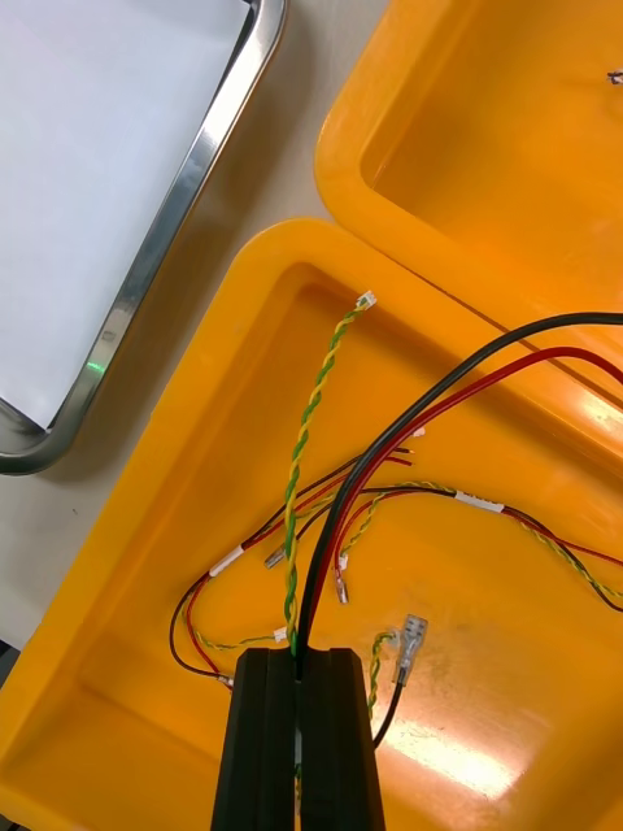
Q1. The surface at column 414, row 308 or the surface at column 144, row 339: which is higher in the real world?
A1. surface at column 414, row 308

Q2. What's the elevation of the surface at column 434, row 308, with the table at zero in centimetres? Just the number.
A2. 6.5

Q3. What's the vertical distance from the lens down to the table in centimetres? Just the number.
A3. 24.7

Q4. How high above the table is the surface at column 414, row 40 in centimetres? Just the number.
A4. 6.6

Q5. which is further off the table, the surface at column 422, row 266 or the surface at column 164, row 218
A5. surface at column 422, row 266

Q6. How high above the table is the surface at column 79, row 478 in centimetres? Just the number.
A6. 0.0

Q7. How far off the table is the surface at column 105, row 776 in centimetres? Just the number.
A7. 3.8

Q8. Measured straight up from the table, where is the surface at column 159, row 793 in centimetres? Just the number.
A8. 3.1

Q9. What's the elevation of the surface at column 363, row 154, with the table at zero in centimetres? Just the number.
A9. 6.6

